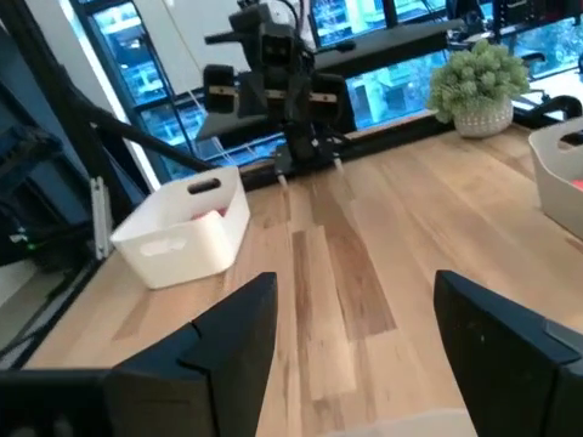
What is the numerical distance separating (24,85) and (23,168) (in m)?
2.364

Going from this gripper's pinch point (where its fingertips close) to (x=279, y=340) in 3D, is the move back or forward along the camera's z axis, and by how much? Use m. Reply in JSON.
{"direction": "forward", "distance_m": 0.261}

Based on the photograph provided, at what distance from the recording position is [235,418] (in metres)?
0.072

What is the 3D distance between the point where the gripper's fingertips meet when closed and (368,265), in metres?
0.326

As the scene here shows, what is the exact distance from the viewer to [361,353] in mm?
323

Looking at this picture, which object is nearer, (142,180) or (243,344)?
(243,344)

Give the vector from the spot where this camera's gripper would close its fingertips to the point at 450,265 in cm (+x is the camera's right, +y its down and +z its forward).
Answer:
(14.0, 2.8, 27.5)

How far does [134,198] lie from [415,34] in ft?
2.808

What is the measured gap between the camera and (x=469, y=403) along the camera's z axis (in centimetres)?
8.4

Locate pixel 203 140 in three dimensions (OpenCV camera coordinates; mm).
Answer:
(-233, -210, 1082)

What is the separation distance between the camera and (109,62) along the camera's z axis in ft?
10.835

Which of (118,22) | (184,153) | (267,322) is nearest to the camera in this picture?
(267,322)

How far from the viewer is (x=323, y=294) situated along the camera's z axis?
16.06 inches

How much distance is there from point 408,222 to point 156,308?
0.323m

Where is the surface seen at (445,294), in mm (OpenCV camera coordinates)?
(38, 19, 95)

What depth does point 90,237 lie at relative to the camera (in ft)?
2.628

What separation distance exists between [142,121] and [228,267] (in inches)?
132.12

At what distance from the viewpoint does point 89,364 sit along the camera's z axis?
0.429m

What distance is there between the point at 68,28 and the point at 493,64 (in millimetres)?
3395

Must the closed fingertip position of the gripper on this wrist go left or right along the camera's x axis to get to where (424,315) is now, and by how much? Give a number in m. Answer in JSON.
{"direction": "right", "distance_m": 0.098}

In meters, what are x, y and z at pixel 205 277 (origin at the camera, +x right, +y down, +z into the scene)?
(-0.108, 0.075, 0.515)

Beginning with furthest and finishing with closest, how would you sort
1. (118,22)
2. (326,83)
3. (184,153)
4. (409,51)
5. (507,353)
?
(118,22)
(409,51)
(184,153)
(326,83)
(507,353)

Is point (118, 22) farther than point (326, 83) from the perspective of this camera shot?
Yes

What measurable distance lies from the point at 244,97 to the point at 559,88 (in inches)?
147.27

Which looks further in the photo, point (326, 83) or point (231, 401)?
point (326, 83)

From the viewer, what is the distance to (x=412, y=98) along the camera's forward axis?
10.641ft

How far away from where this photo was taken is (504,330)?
0.069 metres
